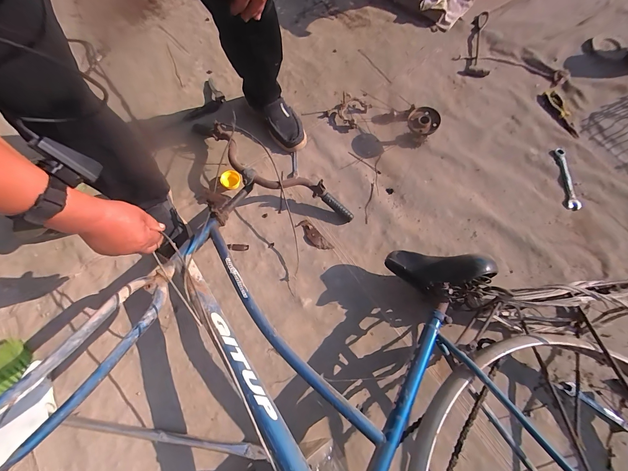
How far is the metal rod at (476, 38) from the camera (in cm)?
99.9
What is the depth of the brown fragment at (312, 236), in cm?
76.3
